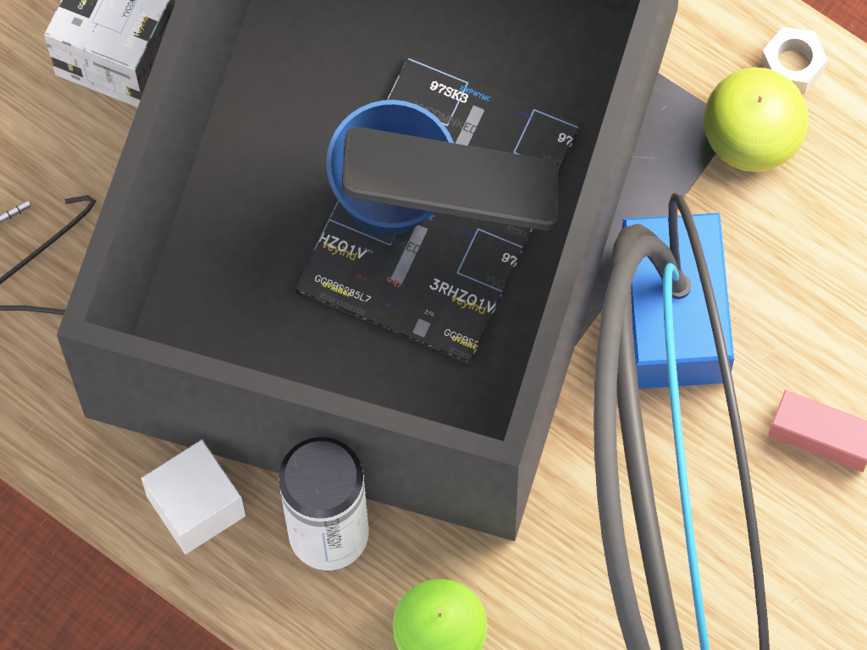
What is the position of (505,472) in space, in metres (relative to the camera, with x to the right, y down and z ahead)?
(0.045, 0.092, 2.160)

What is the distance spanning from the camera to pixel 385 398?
2332 millimetres

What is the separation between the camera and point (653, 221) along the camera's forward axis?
91.10 inches

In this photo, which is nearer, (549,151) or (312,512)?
(312,512)

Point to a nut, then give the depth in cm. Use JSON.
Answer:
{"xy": [799, 44], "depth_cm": 240.4}

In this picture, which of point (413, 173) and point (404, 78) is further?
point (404, 78)

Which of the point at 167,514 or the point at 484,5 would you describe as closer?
the point at 167,514

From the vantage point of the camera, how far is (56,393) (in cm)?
233.9

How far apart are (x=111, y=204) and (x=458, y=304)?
0.269 metres

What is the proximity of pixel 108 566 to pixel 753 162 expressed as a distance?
863 millimetres

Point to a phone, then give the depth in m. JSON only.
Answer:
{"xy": [450, 179], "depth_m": 2.250}

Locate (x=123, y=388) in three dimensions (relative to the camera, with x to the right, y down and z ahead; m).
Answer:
(-0.200, 0.041, 2.241)

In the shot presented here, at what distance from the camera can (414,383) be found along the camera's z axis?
91.95 inches

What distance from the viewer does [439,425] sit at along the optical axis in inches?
84.67

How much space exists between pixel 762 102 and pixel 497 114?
0.185 m

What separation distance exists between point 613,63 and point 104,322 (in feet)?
1.369

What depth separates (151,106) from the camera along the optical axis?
222.2 centimetres

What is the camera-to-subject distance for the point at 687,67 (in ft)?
7.914

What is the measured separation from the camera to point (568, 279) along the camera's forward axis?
2.181 m
